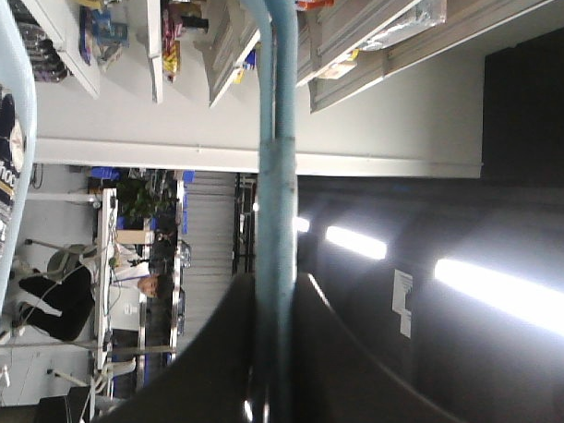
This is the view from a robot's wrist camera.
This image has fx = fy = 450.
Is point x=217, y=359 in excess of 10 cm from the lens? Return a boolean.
false
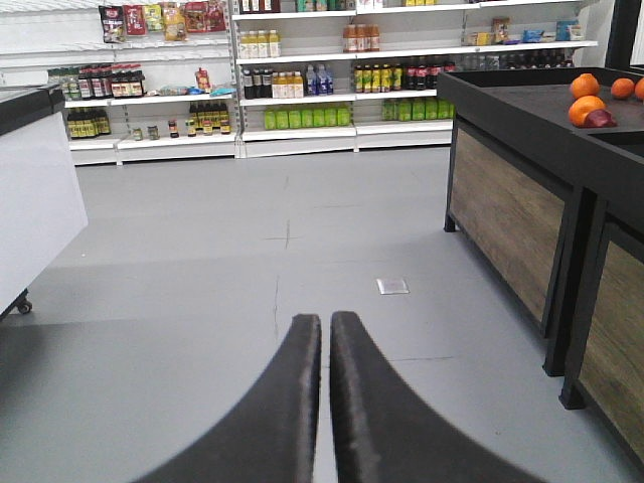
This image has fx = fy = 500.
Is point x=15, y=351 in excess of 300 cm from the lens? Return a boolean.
false
